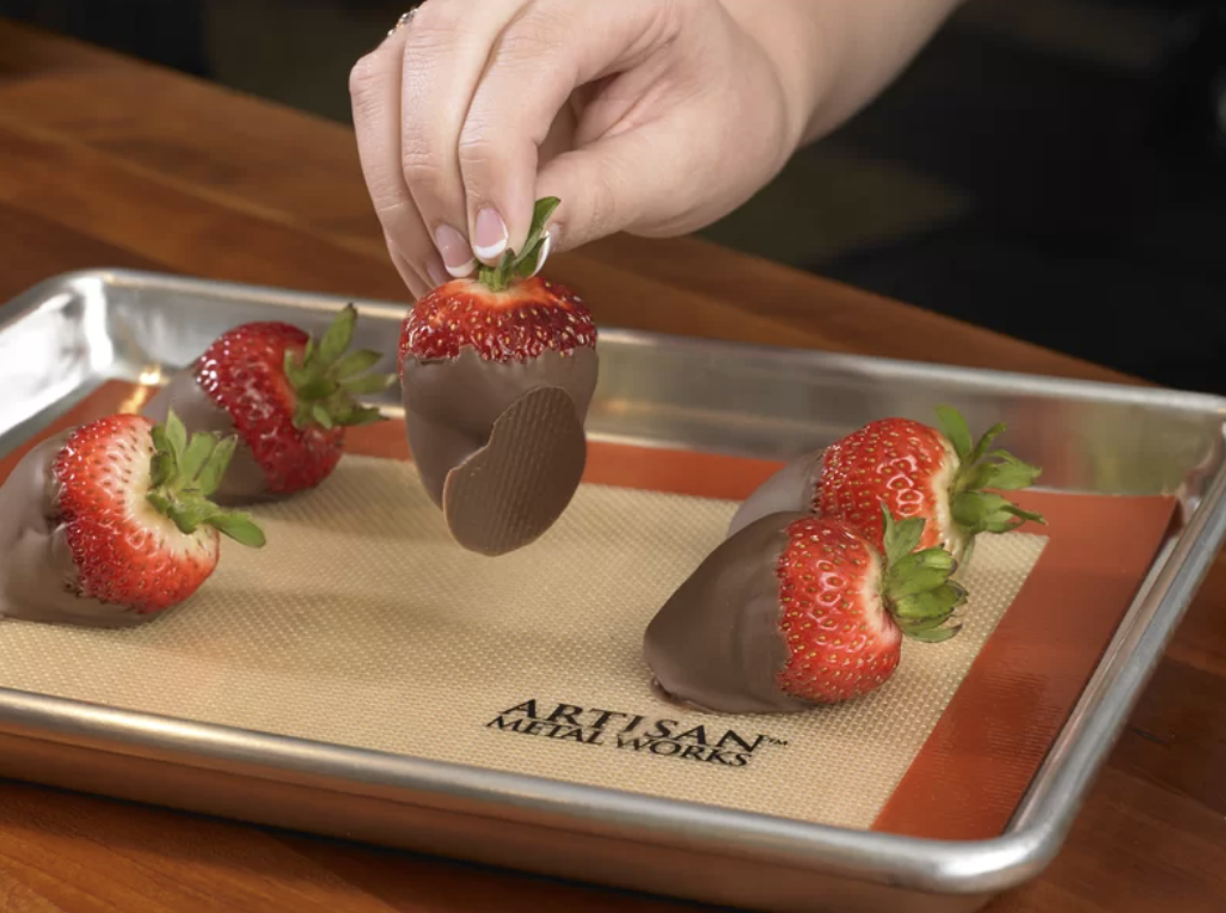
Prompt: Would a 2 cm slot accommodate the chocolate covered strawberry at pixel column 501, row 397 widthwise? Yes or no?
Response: no

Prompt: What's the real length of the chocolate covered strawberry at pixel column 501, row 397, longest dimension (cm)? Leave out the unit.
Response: 7.2

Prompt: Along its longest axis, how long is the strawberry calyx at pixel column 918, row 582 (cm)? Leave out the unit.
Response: 2.9

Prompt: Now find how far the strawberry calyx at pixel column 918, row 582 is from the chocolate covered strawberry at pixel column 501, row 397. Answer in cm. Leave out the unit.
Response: 9.1

